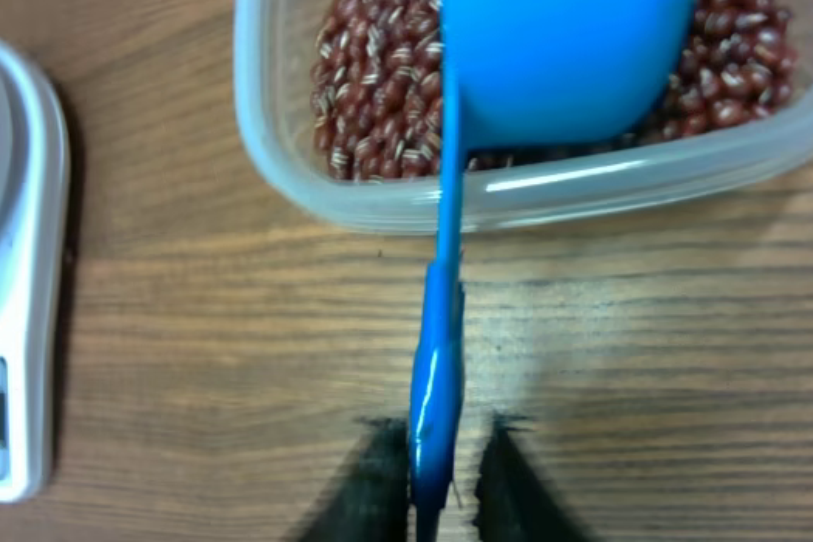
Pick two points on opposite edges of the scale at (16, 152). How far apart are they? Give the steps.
Actual span ≈ 20.9 cm
Opposite edges: (16, 51), (16, 500)
Apparent span = 500 - 51 = 449 px
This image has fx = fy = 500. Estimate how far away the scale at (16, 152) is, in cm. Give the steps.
Depth = focal length * actual span / apparent span = 500 * 20.9 / 449 = 23.3 cm
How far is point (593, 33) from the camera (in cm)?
9.7
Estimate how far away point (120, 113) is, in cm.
24.8
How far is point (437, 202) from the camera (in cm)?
11.8
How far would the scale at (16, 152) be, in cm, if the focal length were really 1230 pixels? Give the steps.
Depth = focal length * actual span / apparent span = 1230 * 20.9 / 449 = 57.3 cm
